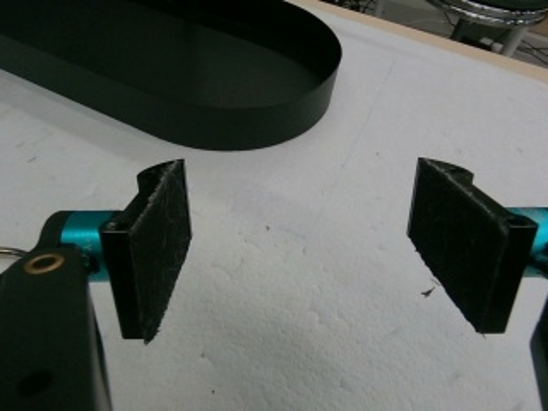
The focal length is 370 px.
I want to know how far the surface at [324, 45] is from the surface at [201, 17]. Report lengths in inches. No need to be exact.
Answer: 5 inches
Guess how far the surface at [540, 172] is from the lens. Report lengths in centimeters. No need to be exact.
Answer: 23 centimeters
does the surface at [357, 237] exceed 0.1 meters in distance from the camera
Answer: Yes
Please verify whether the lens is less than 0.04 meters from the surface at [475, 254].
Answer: No
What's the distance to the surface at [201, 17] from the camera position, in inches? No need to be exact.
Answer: 12 inches
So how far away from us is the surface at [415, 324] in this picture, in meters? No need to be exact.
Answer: 0.16 meters
